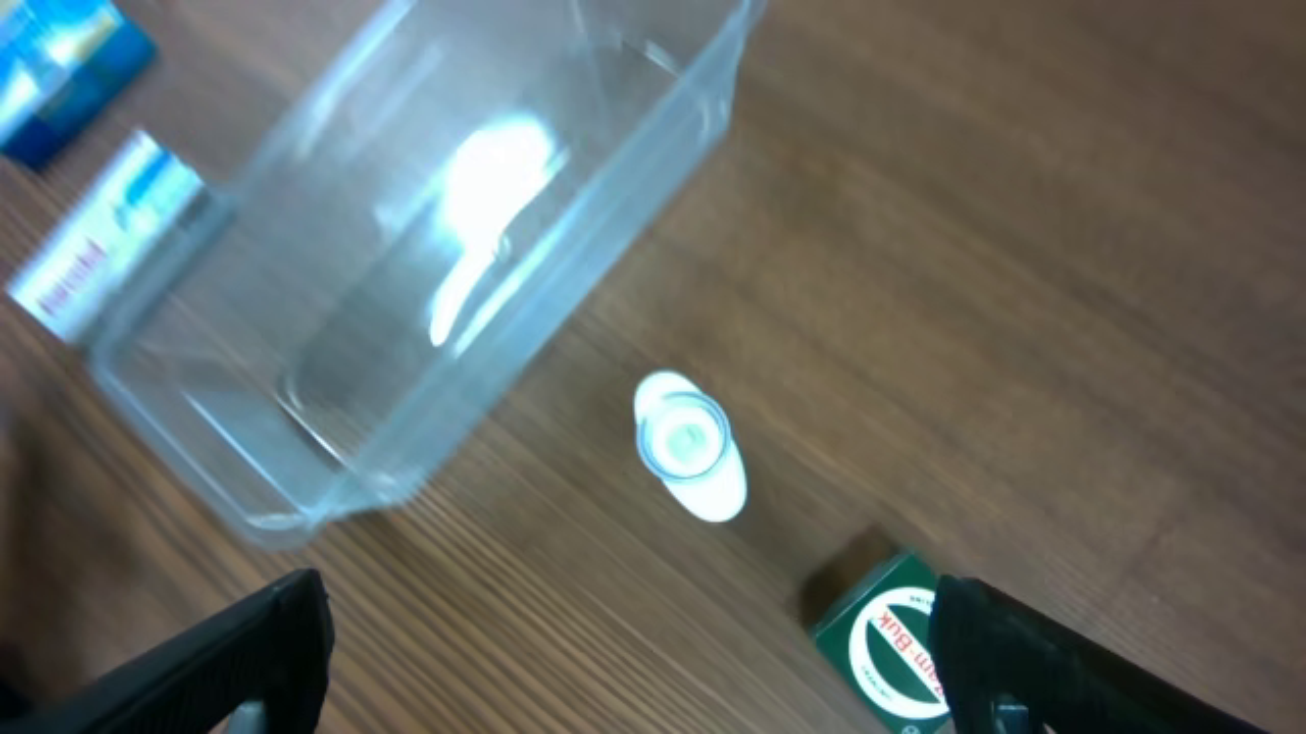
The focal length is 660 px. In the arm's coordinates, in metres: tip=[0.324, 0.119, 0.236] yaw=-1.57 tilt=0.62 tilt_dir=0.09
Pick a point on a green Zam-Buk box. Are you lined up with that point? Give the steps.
Green Zam-Buk box: pixel (872, 631)
Where the gripper would land if it went straight down: (678, 526)
Gap right in the picture ≈ 0.089 m
Gap up in the picture ≈ -0.044 m
Picture right, in the arm's axes = (cos(yaw), sin(yaw)) = (cos(-1.57), sin(-1.57)) = (0.001, -1.000)
Picture up, in the arm's axes = (-sin(yaw), cos(yaw)) = (1.000, 0.001)
Move = gap right * picture right + gap up * picture up = 0.089 * (0.001, -1.000) + (-0.044) * (1.000, 0.001) = (-0.044, -0.089) m
New position = tip + move = (0.324, 0.119) + (-0.044, -0.089) = (0.280, 0.030) m
Distance to move = sqrt((-0.044)^2 + (-0.089)^2) = 0.099 m
Lined up (within 0.02 m)? 0.099 >= 0.02, so no
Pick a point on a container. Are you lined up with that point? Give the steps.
Container: pixel (333, 319)
Where the gripper would land if it went straight down: (678, 526)
Gap right in the picture ≈ -0.197 m
Gap up in the picture ≈ 0.113 m
Picture right, in the arm's axes = (cos(yaw), sin(yaw)) = (cos(-1.57), sin(-1.57)) = (0.001, -1.000)
Picture up, in the arm's axes = (-sin(yaw), cos(yaw)) = (1.000, 0.001)
Move = gap right * picture right + gap up * picture up = -0.197 * (0.001, -1.000) + 0.113 * (1.000, 0.001) = (0.113, 0.197) m
New position = tip + move = (0.324, 0.119) + (0.113, 0.197) = (0.437, 0.316) m
Distance to move = sqrt(0.113^2 + 0.197^2) = 0.227 m
Lined up (within 0.02 m)? 0.227 >= 0.02, so no
